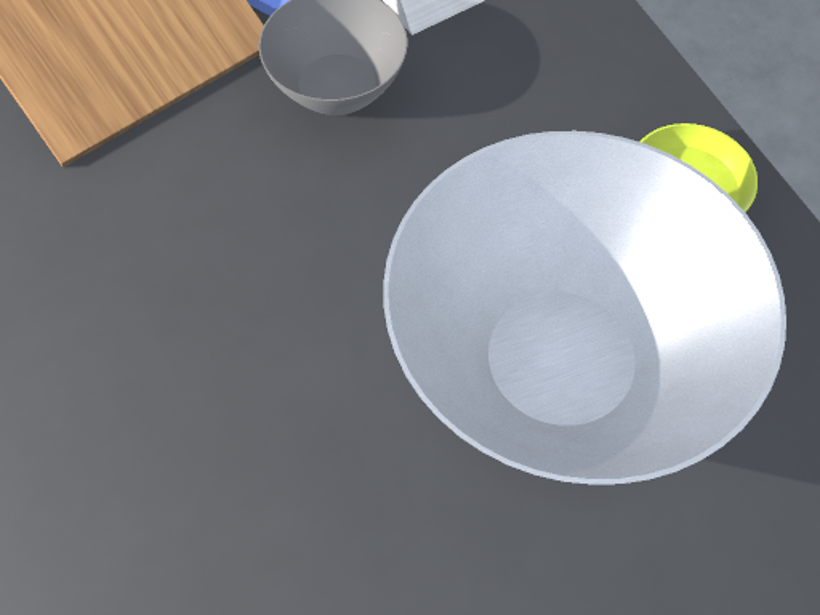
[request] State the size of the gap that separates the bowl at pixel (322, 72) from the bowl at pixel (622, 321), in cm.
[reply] 10
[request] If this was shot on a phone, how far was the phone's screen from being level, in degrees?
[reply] 28
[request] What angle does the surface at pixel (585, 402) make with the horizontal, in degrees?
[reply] 0
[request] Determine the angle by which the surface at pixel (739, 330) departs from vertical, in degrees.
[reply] 35
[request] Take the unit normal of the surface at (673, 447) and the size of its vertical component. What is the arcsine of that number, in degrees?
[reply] 35
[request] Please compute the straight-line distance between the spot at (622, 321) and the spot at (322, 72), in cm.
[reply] 26
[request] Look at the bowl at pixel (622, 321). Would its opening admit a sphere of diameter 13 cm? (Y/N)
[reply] Y.
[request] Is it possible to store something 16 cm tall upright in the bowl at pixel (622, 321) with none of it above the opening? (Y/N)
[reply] N.
